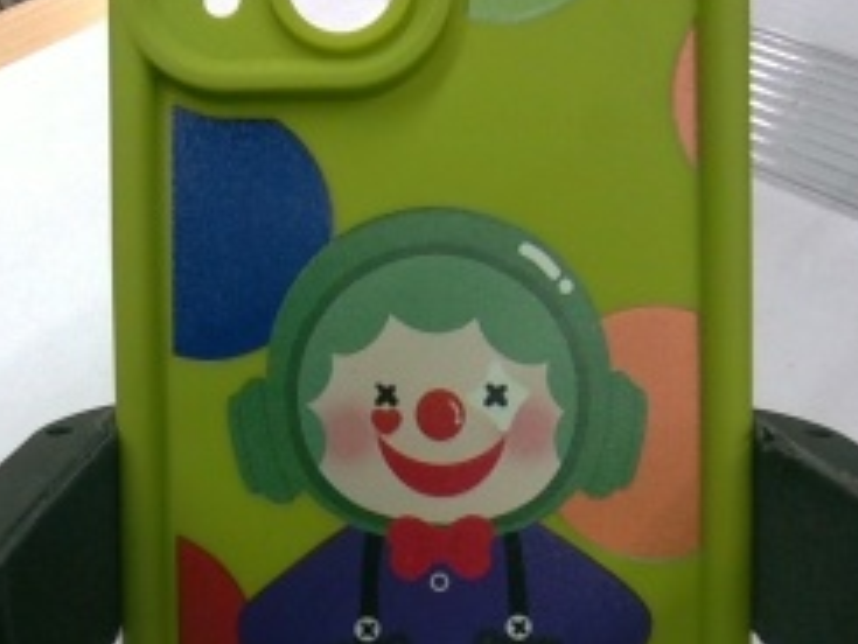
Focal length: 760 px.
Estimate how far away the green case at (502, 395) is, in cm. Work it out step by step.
Real size ≈ 6.5 cm
Edges: (120, 395), (747, 395)
Apparent size = 747 − 120 = 627 px
Distance = focal length × real size ÷ apparent size = 760 × 6.5 ÷ 627 = 7.9 cm
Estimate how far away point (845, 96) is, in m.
0.295
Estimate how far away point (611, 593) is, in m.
0.079
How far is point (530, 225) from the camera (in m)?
0.076
